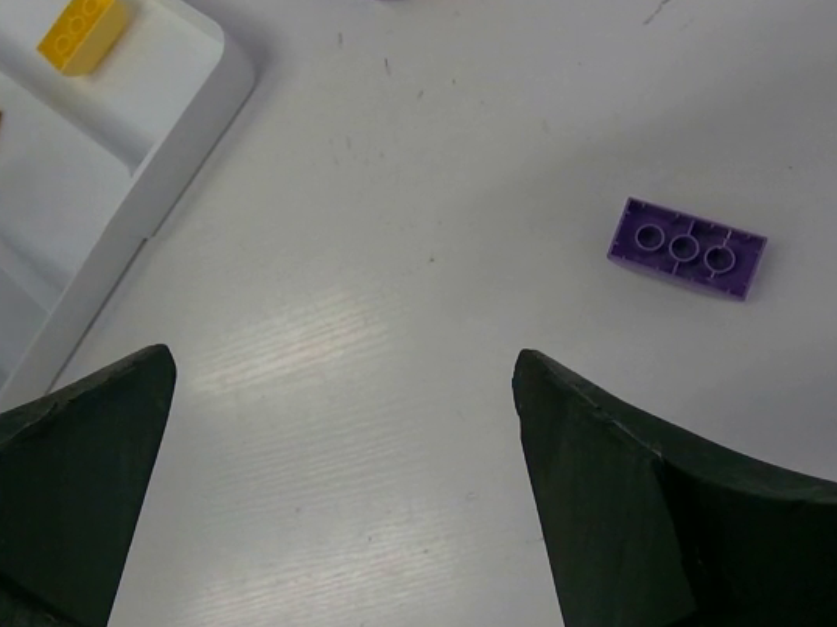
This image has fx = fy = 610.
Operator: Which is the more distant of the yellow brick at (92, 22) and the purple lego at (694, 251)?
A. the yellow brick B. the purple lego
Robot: A
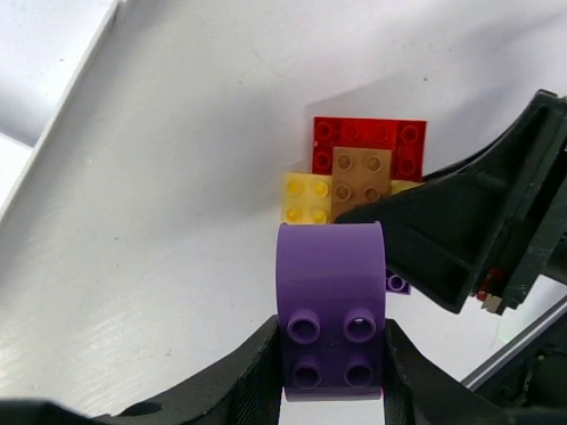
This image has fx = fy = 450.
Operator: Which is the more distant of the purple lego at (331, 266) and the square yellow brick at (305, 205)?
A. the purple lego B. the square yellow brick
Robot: B
